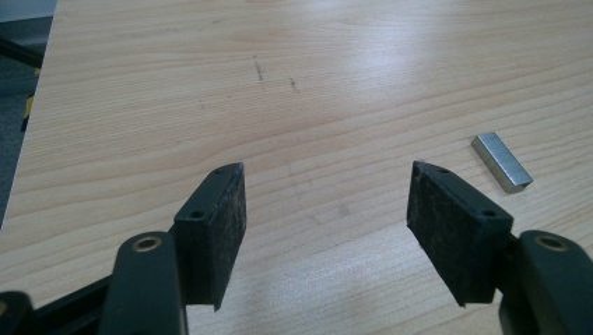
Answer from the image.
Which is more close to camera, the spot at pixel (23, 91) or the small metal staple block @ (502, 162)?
The small metal staple block @ (502, 162) is the nearer one.

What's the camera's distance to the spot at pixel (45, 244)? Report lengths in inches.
Approximately 5.6 in.

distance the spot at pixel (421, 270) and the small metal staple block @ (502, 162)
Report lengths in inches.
About 3.2 in, straight-line.

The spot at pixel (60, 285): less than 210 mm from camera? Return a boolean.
true

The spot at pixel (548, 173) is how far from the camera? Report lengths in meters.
The camera is 0.174 m from the spot at pixel (548, 173).

